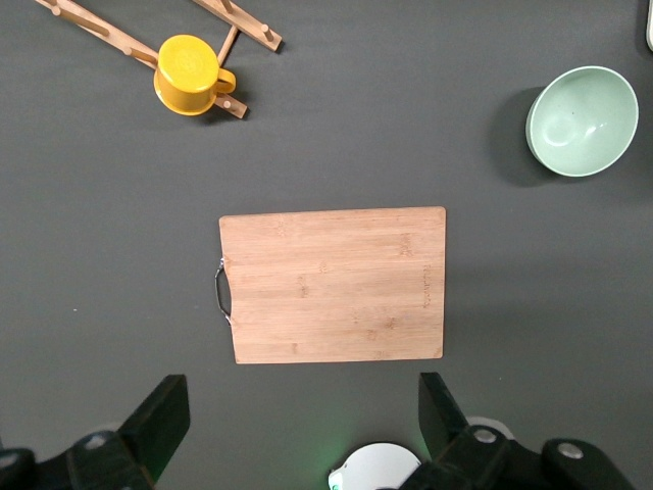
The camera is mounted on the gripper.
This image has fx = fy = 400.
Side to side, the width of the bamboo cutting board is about 12.7 in.
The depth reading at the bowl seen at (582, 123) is 21.4 in.
